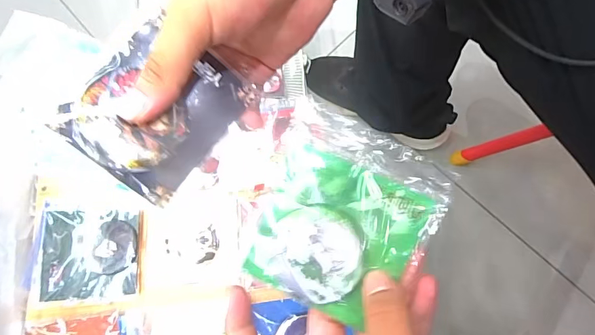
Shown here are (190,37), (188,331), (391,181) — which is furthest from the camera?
(188,331)

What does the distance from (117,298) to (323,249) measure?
272 mm

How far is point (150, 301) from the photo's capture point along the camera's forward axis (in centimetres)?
39.5

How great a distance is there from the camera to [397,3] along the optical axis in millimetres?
238

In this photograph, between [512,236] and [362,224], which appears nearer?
[362,224]

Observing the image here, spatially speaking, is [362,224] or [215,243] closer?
[362,224]

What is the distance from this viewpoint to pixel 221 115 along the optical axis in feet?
0.76

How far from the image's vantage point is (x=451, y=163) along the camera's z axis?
72.8 centimetres

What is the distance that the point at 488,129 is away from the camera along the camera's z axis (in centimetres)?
74.8

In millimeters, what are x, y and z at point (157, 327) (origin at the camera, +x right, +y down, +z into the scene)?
(-138, 158, 386)

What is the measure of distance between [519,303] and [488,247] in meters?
0.10

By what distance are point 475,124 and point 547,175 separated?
0.15 meters

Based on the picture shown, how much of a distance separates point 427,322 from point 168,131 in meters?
0.18

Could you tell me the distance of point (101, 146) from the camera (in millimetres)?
202

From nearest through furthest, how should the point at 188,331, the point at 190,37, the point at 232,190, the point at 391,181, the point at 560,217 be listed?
the point at 190,37, the point at 391,181, the point at 188,331, the point at 232,190, the point at 560,217

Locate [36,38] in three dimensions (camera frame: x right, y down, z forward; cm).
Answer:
(-15.3, -7.5, 22.9)

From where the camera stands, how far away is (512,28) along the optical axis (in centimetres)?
33.2

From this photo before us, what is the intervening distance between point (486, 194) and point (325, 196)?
59.8 centimetres

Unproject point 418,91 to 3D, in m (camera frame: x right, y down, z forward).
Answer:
(0.186, -0.116, 0.599)

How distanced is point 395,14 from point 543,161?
624 millimetres

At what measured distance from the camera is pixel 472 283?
677 millimetres

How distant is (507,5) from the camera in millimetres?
330

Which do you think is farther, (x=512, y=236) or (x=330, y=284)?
(x=512, y=236)
